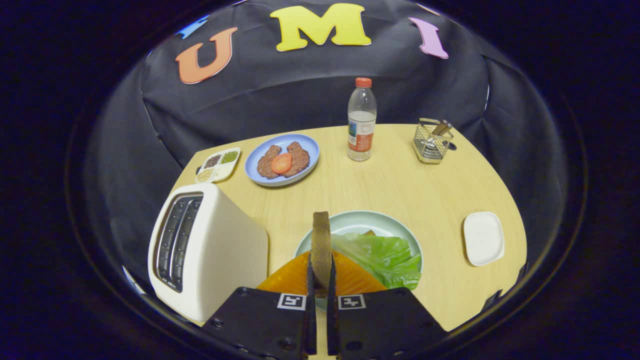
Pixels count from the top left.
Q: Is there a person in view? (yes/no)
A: No
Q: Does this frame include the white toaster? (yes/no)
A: Yes
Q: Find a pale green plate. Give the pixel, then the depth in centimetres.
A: (367, 220), 27 centimeters
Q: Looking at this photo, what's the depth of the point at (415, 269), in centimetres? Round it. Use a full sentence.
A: In this image, the depth of the point at (415, 269) is roughly 17 centimeters.
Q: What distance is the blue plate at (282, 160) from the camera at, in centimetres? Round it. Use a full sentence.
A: The distance between the camera and the blue plate at (282, 160) comes out to 39 centimeters.
